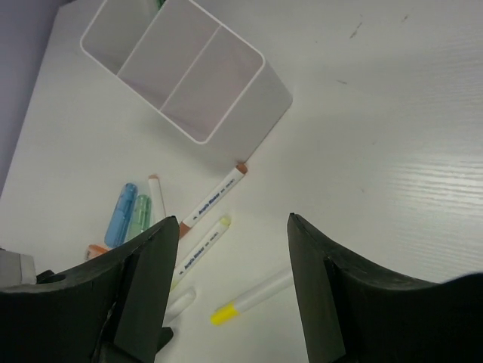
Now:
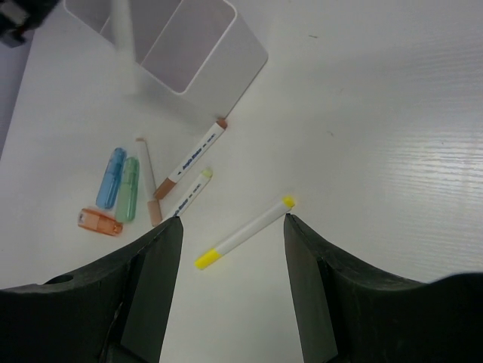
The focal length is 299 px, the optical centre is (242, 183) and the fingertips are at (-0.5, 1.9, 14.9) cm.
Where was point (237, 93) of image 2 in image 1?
[259, 137]
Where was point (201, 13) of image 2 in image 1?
[225, 58]
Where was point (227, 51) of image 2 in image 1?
[253, 99]
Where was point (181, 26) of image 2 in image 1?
[205, 72]
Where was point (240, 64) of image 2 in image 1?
[264, 110]
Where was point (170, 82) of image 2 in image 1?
[192, 130]
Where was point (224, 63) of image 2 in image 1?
[249, 110]
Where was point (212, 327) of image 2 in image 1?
out of view
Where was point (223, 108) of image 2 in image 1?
[243, 153]
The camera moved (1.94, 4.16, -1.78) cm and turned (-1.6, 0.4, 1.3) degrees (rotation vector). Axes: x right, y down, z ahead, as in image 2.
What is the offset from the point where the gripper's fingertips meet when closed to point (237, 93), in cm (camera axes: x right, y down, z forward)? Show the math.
Same point in image 1: (259, 137)
Lens distortion: small
With the camera's turn undone = (259, 137) rotated by (1.6, -0.4, -1.3) degrees = (256, 128)
Shift in y = 128 - 93 = 35 px
Pixels from centre = 128 - 183 = -55 px
Depth = (focal length · move down - pixels from centre · move ahead) / shift = (299 · 4.16 - (-55) · (-1.78)) / 35 = (1243.84 - 97.9) / 35 = 1145.94 / 35 = 32.7 cm
Right of the camera = (x - centre x) · depth / focal length = (237 - 242) · 32.7 / 299 = -0.5 cm
Down from the camera = (y - centre y) · depth / focal length = (93 - 183) · 32.7 / 299 = -9.8 cm
From the fingertips = (right, down, depth) - fingertips = (-0.5, -9.8, 32.7) - (-0.5, 1.9, 14.9) = (0.0, -11.7, 17.8) cm
Between the fingers? no
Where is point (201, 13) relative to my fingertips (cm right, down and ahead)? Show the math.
Same point in image 1: (225, 58)
Lens distortion: small
With the camera's turn undone = (225, 58) rotated by (1.6, -0.4, -1.3) degrees = (220, 48)
Shift in y = 48 - 13 = 35 px
Pixels from centre = 48 - 183 = -135 px
Depth = (focal length · move down - pixels from centre · move ahead) / shift = (299 · 4.16 - (-135) · (-1.78)) / 35 = (1243.84 - 240.3) / 35 = 1003.54 / 35 = 28.7 cm
Right of the camera ≈ -4.0 cm
Down from the camera ≈ -16.6 cm
From the fingertips = (right, down, depth) - fingertips = (-4.0, -16.6, 28.7) - (-0.5, 1.9, 14.9) = (-3.5, -18.5, 13.8) cm
Between the fingers? no
